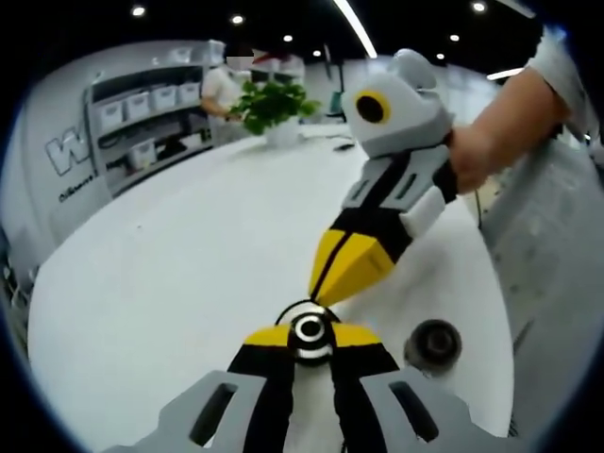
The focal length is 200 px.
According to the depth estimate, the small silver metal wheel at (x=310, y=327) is 12cm from the camera.
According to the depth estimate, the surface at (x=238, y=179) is 47cm from the camera.
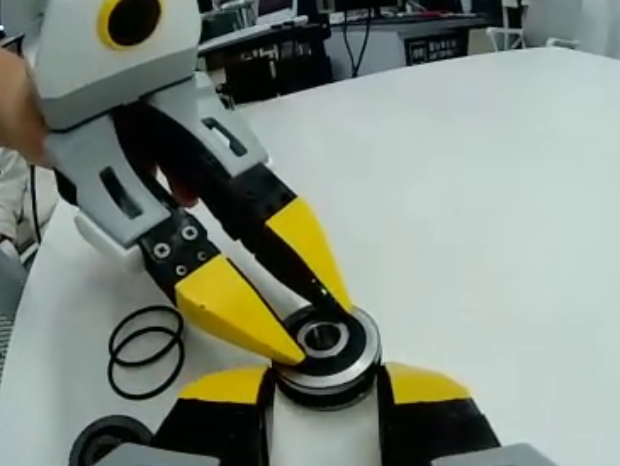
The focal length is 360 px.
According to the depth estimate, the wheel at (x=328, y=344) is 13cm from the camera.
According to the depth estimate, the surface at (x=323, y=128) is 38cm from the camera.
